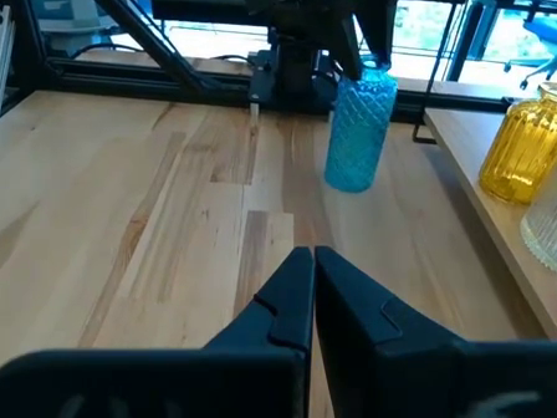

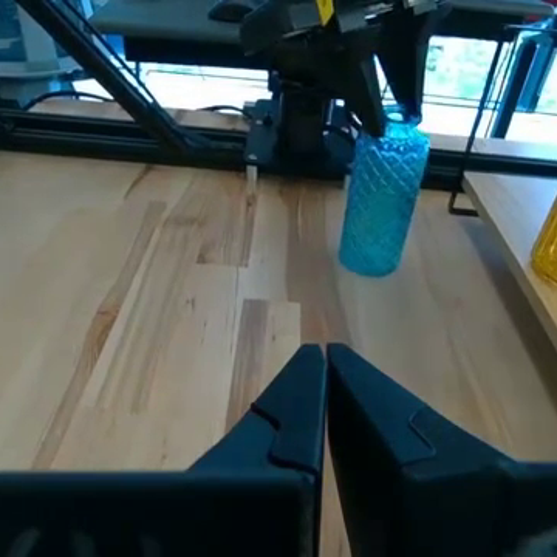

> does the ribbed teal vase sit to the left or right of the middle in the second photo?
right
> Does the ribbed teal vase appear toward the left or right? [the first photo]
right
